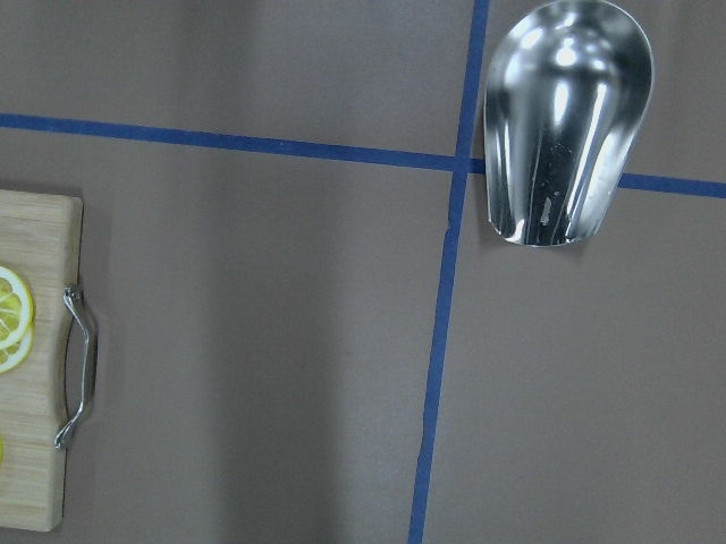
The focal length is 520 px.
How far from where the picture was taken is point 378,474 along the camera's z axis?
37.5 centimetres

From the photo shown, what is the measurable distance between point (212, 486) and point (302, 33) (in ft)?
1.075

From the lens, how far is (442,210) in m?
0.359

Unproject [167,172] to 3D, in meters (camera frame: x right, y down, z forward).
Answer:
(-0.138, -0.068, 0.368)

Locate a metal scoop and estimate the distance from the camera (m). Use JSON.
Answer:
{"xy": [565, 125], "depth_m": 0.315}

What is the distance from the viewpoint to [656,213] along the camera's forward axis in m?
0.352

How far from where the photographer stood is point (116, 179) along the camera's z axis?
1.214 feet

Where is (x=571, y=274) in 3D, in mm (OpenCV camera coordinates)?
(141, 3, 357)

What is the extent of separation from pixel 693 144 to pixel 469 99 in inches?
5.95

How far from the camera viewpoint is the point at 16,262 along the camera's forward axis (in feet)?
1.180

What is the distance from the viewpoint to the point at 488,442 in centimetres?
36.9

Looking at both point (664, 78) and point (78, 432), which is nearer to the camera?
point (664, 78)

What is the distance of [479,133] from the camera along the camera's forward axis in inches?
13.96

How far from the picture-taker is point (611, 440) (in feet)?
1.194

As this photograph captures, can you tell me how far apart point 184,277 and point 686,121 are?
35.7 cm

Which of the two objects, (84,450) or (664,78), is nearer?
(664,78)

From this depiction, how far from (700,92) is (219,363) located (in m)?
0.375

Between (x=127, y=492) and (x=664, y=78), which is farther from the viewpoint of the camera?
(x=127, y=492)
